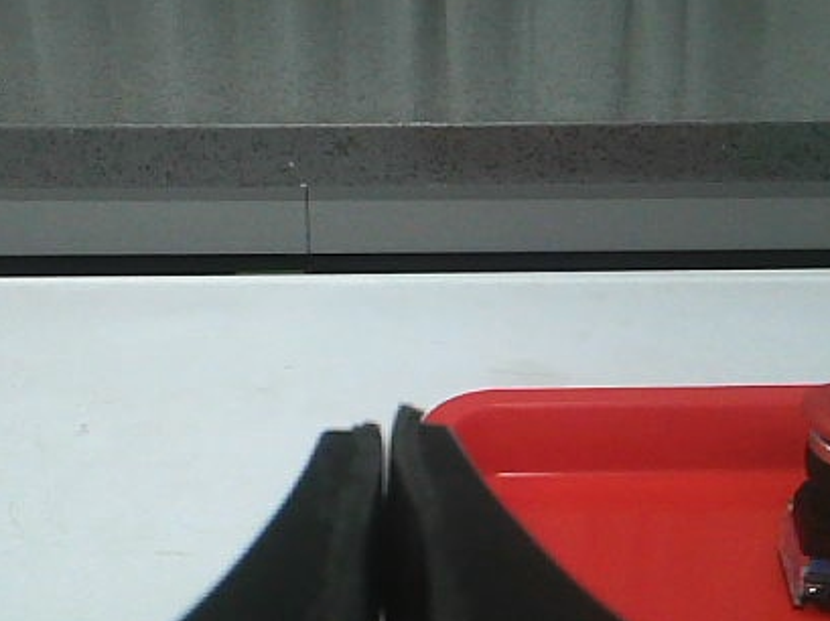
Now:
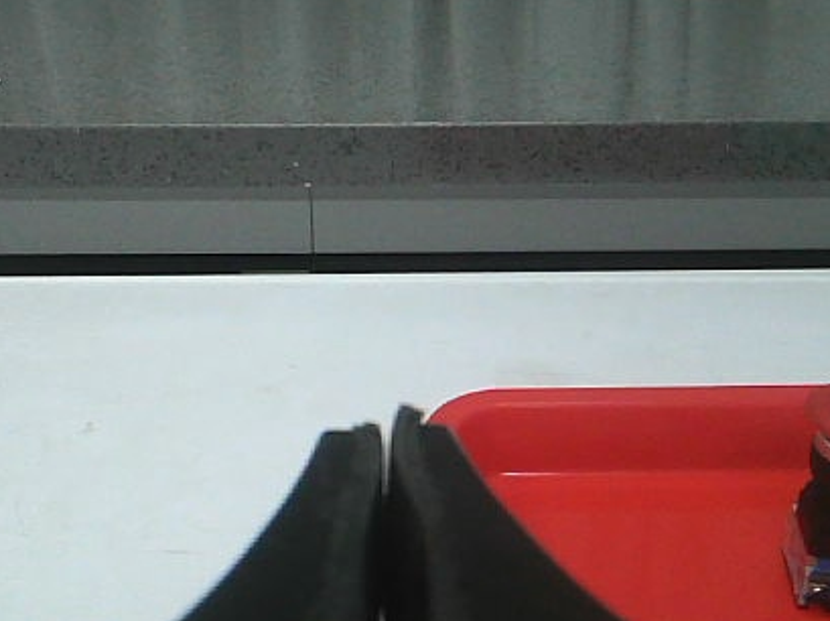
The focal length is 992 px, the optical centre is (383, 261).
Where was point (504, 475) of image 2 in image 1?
[502, 476]
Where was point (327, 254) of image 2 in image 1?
[323, 255]
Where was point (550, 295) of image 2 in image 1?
[546, 295]
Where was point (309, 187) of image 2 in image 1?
[305, 187]
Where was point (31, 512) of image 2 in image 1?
[25, 514]
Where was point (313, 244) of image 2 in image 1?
[309, 244]
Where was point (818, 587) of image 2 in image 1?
[814, 587]
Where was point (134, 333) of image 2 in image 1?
[129, 334]
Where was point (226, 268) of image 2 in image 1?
[221, 269]
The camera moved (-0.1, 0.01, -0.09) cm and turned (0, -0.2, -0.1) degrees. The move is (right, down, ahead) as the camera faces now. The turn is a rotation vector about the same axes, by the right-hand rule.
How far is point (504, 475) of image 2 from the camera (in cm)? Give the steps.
Match in image 1: (502, 476)
Lens distortion: small
Without the rotation = (502, 476) rotated by (0, 0.2, 0.1) degrees = (505, 476)
Disparity in x = 505 − 504 = 1 px, too small to triangulate
Estimated depth ≈ 43.1 cm
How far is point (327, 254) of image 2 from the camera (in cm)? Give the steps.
Match in image 1: (323, 255)
Lens distortion: small
Without the rotation = (323, 255) rotated by (0, 0.2, 0.1) degrees = (326, 255)
Disparity in x = 326 − 327 = -1 px, too small to triangulate
Estimated depth ≈ 64.3 cm
